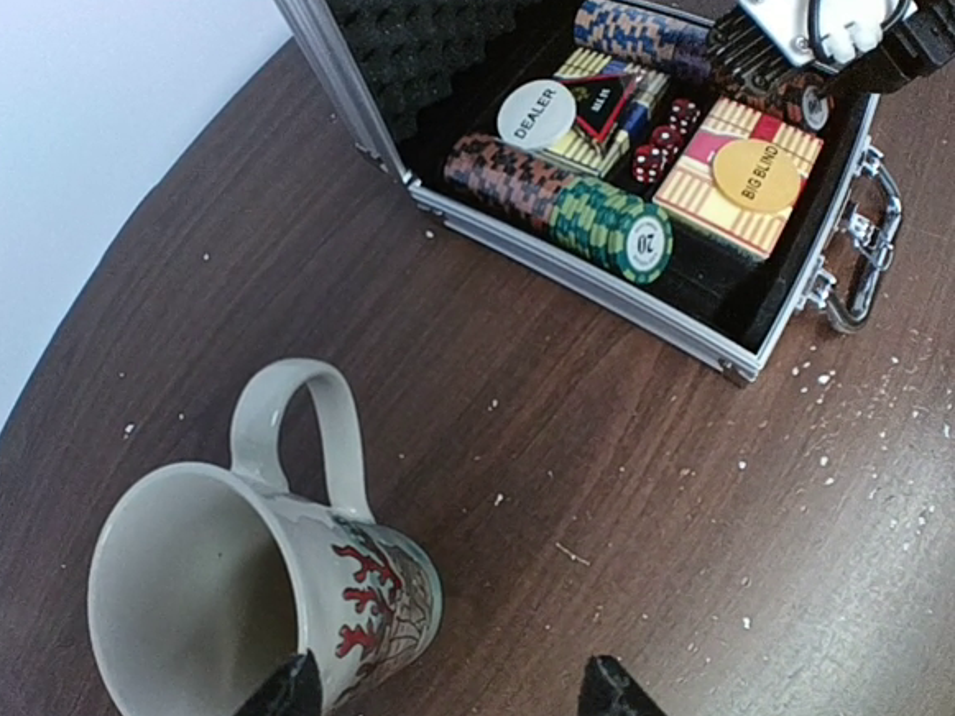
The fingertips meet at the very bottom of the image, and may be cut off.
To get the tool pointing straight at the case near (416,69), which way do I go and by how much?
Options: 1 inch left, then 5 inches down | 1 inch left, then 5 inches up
1 inch left, then 5 inches up
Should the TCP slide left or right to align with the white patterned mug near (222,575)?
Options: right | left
left
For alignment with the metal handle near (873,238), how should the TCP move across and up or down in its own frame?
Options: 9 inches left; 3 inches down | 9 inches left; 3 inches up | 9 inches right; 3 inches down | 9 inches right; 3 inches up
9 inches right; 3 inches up
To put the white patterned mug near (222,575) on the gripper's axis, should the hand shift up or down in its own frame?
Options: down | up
down
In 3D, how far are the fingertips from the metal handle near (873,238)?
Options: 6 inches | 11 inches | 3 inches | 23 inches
11 inches
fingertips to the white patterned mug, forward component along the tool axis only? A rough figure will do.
4 inches
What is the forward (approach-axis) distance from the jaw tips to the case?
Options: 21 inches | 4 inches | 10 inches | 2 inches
10 inches
